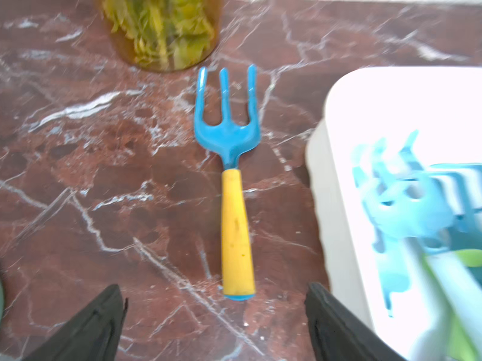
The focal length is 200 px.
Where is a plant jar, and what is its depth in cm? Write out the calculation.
Location: (163, 34)
Edges: (110, 36), (218, 36)
Span in pixels = 218 - 110 = 108 px
Real span ~ 12.5 cm
Depth = focal length * real span / span in pixels = 200 * 12.5 / 108 = 23.1 cm
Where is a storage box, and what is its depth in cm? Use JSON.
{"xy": [341, 174], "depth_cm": 13.2}
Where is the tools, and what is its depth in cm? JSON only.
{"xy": [414, 203], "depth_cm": 18.9}
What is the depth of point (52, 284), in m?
0.168
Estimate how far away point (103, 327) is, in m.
0.079
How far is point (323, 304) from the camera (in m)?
0.078
